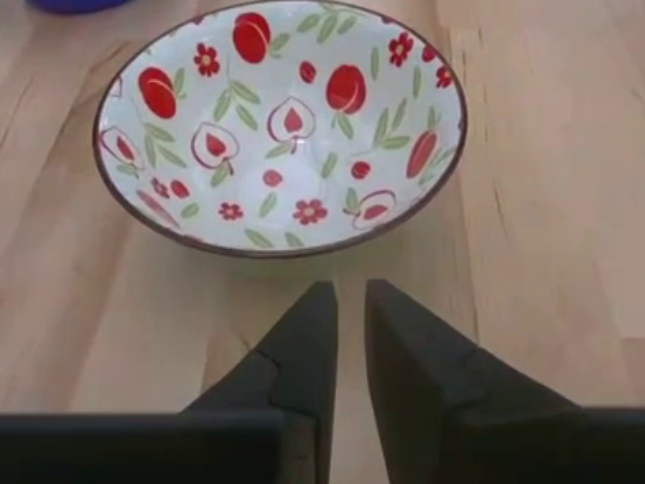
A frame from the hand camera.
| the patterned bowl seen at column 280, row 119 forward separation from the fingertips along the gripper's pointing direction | 12.9 cm |
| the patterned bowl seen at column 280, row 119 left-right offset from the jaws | left by 2.1 cm |
